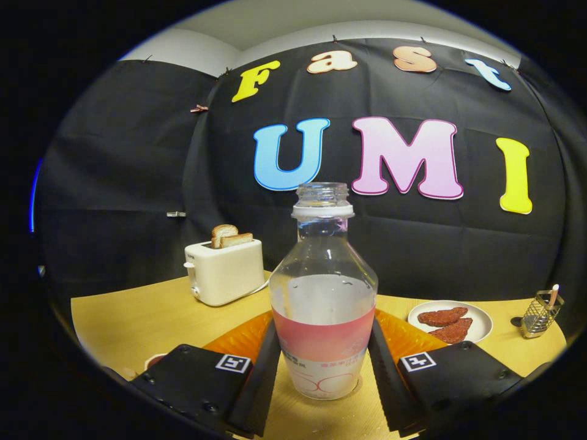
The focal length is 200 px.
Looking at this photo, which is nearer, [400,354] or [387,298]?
[400,354]

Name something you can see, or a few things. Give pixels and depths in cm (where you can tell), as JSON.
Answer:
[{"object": "wire holder", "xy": [541, 314]}, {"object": "white plate", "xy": [478, 313], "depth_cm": 24.4}, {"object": "clear plastic bottle", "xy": [323, 293]}, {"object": "light wooden table", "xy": [132, 317]}, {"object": "round wooden coaster", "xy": [357, 386]}, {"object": "cream toaster", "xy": [226, 272], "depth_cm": 45.4}]

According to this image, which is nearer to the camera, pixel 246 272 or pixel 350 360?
pixel 350 360

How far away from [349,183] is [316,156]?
0.512ft

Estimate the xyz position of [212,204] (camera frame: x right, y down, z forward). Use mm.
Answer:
(-402, -91, 936)

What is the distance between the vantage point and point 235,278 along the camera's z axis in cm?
48.0

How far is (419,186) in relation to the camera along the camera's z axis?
18.42 inches

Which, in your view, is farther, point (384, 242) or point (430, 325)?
point (384, 242)

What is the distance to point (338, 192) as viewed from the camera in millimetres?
94

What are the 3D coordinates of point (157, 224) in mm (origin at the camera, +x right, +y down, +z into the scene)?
(-736, 19, 889)

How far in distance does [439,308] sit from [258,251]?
501mm

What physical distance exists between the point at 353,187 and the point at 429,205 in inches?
9.15

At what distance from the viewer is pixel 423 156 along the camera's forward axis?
1.497 ft

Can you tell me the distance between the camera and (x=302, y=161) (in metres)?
0.66

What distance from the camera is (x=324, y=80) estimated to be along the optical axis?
0.62 metres

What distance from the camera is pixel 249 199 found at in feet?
2.58

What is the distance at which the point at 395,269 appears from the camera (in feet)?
1.66

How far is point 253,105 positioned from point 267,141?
289 mm
